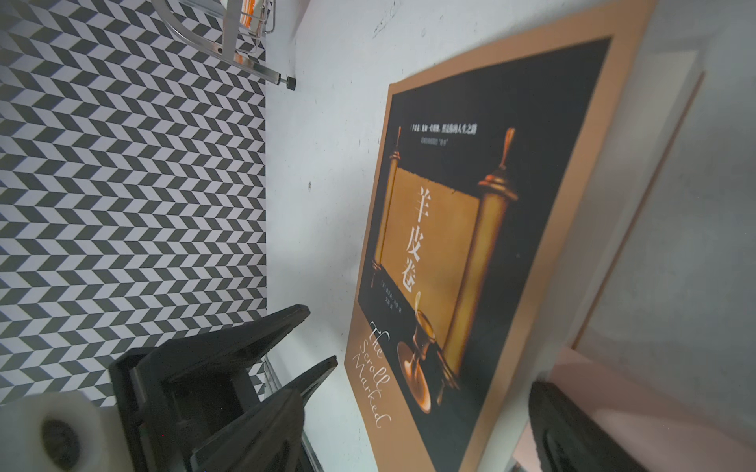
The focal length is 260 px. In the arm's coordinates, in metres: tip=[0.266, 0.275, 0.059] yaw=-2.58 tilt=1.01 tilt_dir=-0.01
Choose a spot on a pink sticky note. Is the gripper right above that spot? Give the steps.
Pink sticky note: at (605, 392)
Where the gripper would land: (444, 369)
Offset right in the image ≈ 0.050 m
Offset up in the image ≈ 0.005 m, ignoring height (the point only appears below the landing spot because of the viewpoint)
Image right, in the arm's axes = (cos(yaw), sin(yaw)) = (cos(-2.58), sin(-2.58)) = (-0.846, -0.533)
Image up, in the arm's axes = (-sin(yaw), cos(yaw)) = (0.533, -0.846)
Move = offset right × image right + offset up × image up = 0.050 × (-0.846, -0.533) + 0.005 × (0.533, -0.846) = (-0.040, -0.031) m
Target = tip + move = (0.266, 0.275) + (-0.040, -0.031) = (0.226, 0.244) m
Length of the move = √((-0.040)² + (-0.031)²) = 0.051 m
Lined up (within 0.02 m)? 0.051 ≥ 0.02, so no
